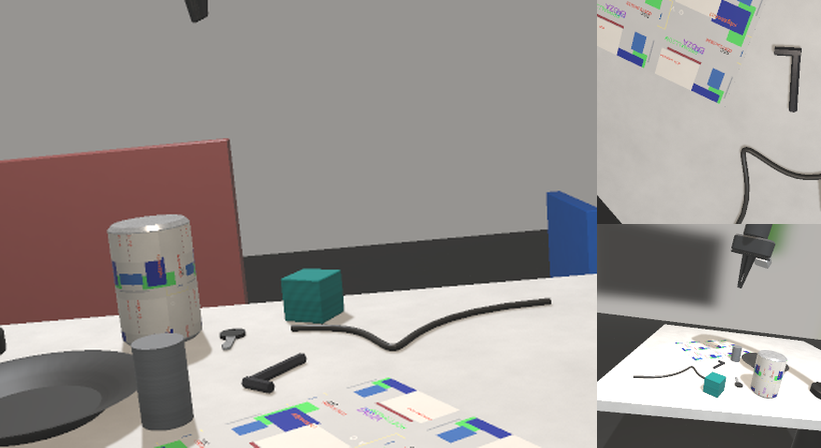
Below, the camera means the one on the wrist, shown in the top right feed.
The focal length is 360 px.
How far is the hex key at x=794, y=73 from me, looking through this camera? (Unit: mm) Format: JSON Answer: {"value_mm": 344}
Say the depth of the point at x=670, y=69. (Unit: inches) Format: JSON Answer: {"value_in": 16}
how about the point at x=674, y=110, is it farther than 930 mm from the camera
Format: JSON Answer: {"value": false}
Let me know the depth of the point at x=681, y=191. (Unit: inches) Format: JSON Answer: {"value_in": 18}
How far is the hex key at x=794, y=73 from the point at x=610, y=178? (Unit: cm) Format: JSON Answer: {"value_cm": 28}
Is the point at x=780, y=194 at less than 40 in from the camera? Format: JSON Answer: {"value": true}
